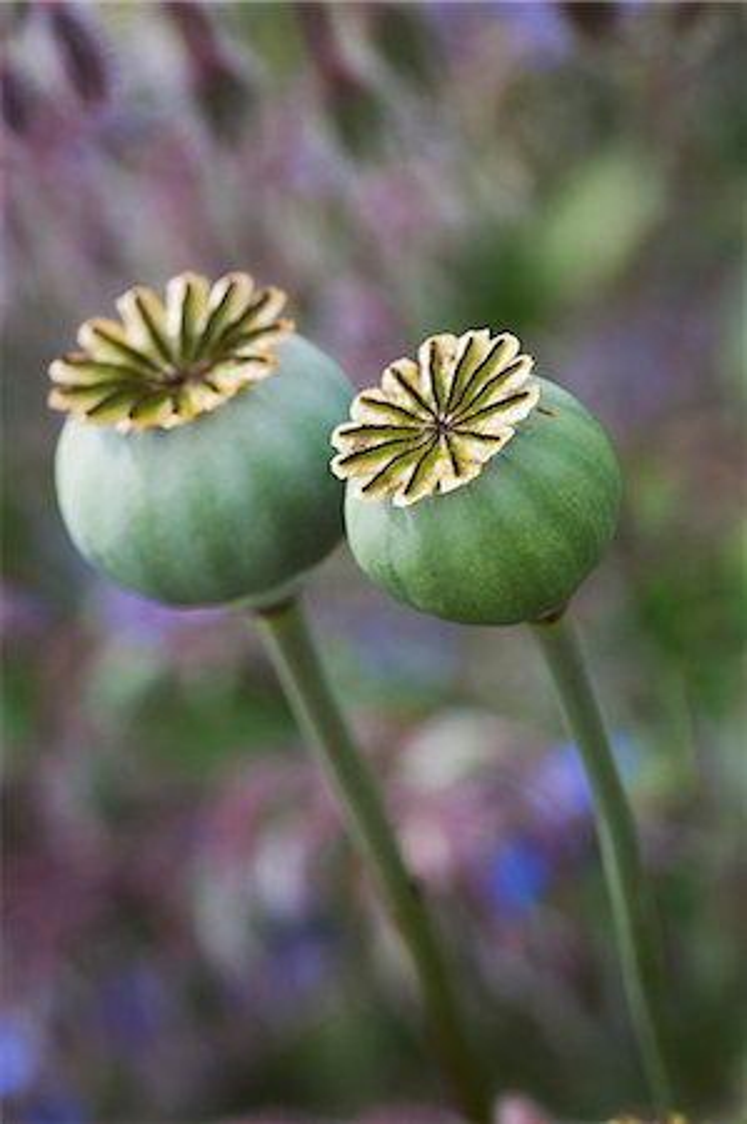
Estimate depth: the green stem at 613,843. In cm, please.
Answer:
42.0 cm
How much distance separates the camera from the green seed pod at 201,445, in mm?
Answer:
393 mm
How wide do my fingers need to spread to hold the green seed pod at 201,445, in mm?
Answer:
38 mm
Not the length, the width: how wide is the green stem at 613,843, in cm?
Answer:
0.4 cm
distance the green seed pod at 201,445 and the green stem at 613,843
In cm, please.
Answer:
8.4 cm
